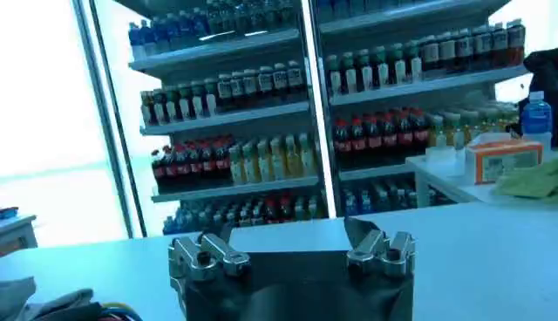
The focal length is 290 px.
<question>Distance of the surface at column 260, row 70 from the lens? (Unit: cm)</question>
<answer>About 141.8 centimetres</answer>
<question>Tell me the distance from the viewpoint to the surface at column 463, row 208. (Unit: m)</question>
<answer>About 0.649 metres</answer>
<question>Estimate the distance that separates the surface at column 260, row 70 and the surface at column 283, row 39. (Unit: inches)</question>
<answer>About 7.1 inches</answer>
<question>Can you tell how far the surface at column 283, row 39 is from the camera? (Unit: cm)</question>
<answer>About 137.2 centimetres</answer>
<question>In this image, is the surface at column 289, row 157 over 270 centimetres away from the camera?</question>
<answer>No</answer>
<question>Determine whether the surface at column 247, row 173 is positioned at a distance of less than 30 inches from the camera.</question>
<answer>No</answer>
